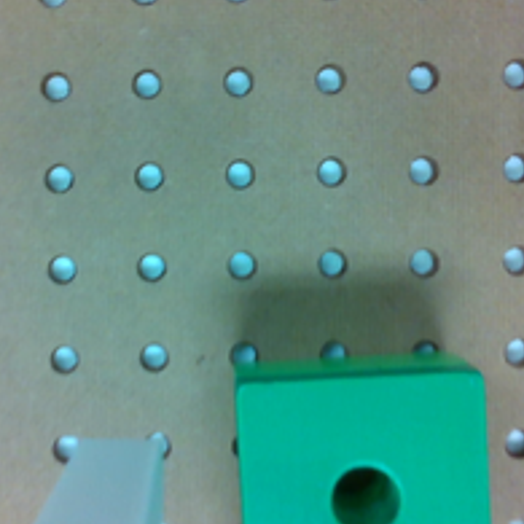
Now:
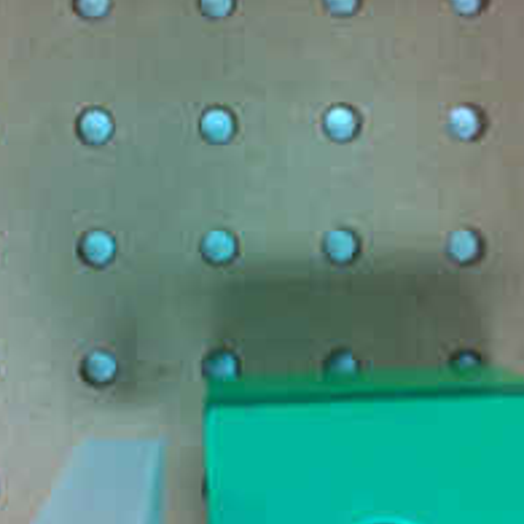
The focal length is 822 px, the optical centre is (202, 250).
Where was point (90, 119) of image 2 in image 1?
[145, 171]
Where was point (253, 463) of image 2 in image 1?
[271, 418]
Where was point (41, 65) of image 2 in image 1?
[110, 134]
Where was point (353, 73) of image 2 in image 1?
[339, 136]
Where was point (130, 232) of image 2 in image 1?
[176, 255]
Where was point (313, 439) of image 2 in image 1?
[313, 401]
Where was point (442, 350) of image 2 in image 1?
[407, 341]
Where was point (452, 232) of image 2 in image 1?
[414, 252]
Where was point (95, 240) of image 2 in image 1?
[150, 261]
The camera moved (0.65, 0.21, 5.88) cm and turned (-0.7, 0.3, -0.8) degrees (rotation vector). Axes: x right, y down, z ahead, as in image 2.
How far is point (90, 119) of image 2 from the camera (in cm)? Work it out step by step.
Same point in image 1: (145, 171)
Lens distortion: small
Corrected for the turn = (145, 171) rotated by (0.7, -0.3, 0.8) degrees = (142, 160)
Shift in x = 142 − 90 = 52 px
Pixels from centre = 142 − 202 = -60 px
Depth = (focal length × move right − pixels from centre × move ahead) / shift = (822 × 0.65 − (-60) × 5.88) / 52 = (534.3 − (-352.8)) / 52 = 887.1 / 52 = 17.1 cm
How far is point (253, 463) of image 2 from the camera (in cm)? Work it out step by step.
Same point in image 1: (271, 418)
Lens distortion: small
Corrected for the turn = (271, 418) rotated by (0.7, -0.3, 0.8) degrees = (264, 408)
Shift in y = 408 − 463 = -55 px
Pixels from centre = 408 − 250 = 158 px
Depth = (focal length × move down − pixels from centre × move ahead) / shift = (822 × 0.21 − 158 × 5.88) / (-55) = (172.62 − 929.04) / (-55) = -756.42 / (-55) = 13.8 cm
